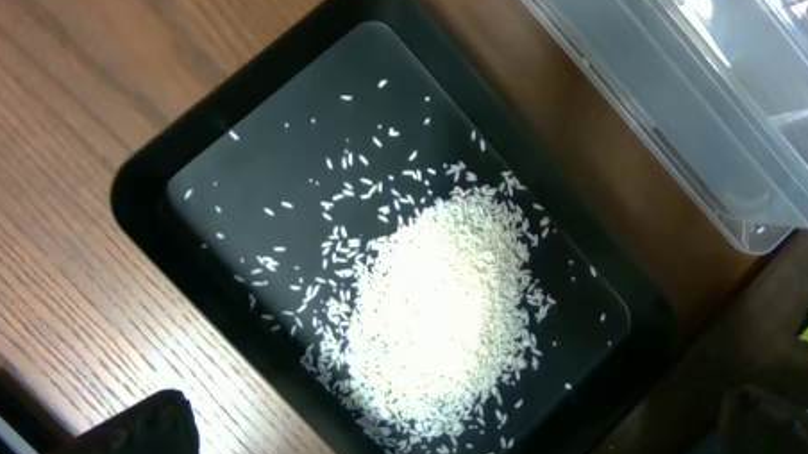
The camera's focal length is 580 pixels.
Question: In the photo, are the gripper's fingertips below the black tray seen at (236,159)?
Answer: yes

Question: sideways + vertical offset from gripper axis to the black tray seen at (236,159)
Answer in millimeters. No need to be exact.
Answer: left by 122 mm; down by 44 mm

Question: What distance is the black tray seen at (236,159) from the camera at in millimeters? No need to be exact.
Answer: 326 mm

